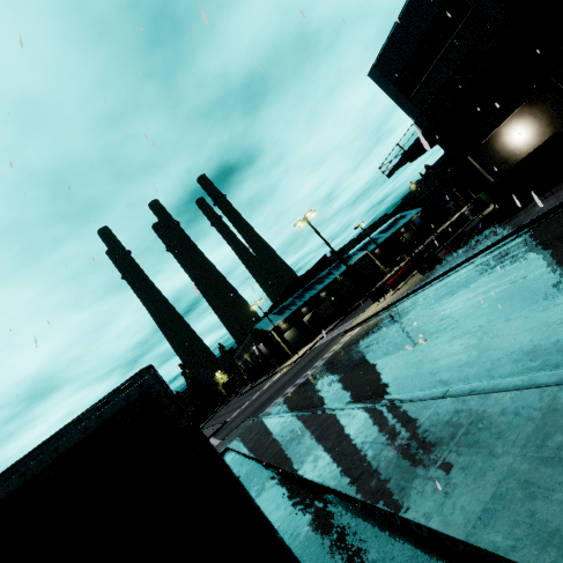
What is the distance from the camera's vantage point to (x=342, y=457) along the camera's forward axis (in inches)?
334

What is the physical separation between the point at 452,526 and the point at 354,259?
64.3 metres

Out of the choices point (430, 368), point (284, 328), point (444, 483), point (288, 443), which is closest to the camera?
point (444, 483)

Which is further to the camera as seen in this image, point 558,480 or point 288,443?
point 288,443

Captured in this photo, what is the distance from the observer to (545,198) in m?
17.9

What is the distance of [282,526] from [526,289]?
8.65 meters

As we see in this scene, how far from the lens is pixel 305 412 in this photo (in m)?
15.5

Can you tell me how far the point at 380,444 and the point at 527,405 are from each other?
3.14 meters

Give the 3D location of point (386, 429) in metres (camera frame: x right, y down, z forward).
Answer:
(2.24, 3.15, 8.05)

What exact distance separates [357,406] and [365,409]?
74 cm

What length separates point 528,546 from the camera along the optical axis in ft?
11.4

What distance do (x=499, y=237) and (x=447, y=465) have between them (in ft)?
50.4

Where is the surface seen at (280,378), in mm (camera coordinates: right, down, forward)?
(-168, 11553, 44367)

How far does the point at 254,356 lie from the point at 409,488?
69232 mm

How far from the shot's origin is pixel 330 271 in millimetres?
68873

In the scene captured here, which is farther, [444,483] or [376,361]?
[376,361]

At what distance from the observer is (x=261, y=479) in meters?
13.6

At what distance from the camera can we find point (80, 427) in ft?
12.4

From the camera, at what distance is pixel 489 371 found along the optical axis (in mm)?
7598

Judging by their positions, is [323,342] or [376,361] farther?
[323,342]

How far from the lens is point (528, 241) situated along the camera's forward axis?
14.5m

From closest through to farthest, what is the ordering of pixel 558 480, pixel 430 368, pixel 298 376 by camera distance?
pixel 558 480 < pixel 430 368 < pixel 298 376

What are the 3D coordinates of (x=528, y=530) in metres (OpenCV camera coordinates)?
(2.33, 2.34, 3.63)
